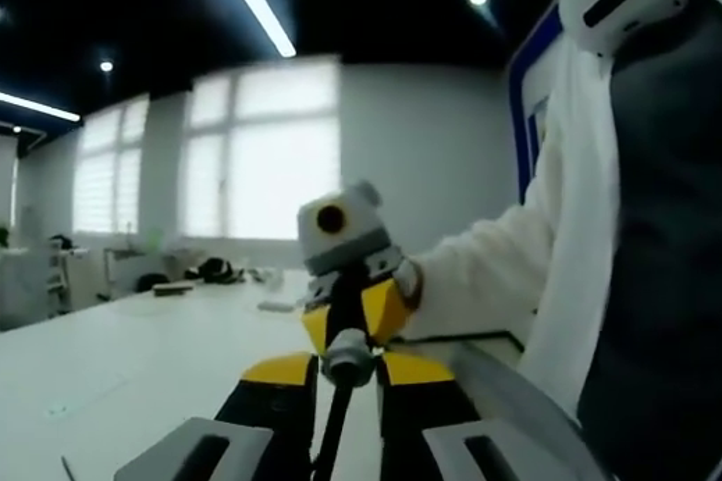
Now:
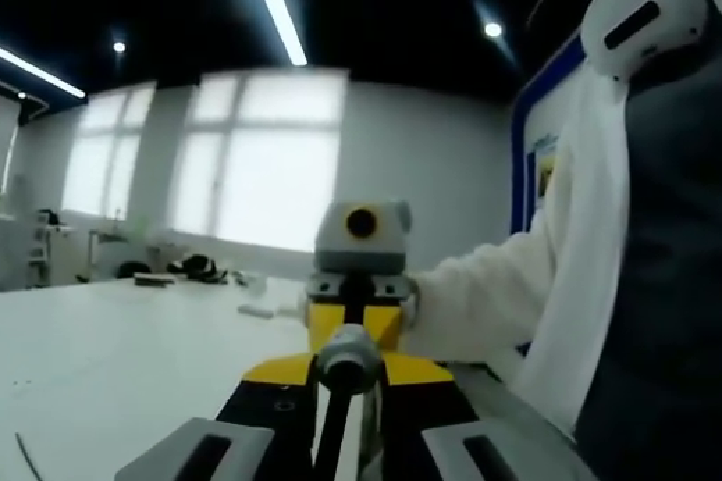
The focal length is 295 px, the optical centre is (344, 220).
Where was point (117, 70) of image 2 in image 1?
[108, 88]
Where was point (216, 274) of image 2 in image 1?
[232, 274]
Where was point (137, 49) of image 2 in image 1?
[124, 65]
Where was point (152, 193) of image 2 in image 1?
[160, 203]
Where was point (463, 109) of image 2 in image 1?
[458, 79]
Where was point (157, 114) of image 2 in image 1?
[155, 125]
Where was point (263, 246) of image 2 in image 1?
[277, 240]
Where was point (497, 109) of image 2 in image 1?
[492, 75]
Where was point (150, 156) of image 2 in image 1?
[154, 166]
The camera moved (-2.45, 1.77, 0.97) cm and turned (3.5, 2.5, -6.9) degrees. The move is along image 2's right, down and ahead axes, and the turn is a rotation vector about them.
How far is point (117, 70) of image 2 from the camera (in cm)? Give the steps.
In image 1: (108, 88)
Lens distortion: too large to triangulate
Depth by eye ≈ 272.7 cm
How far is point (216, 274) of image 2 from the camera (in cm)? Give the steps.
In image 1: (232, 274)
Lens distortion: too large to triangulate
Depth by eye ≈ 153.9 cm
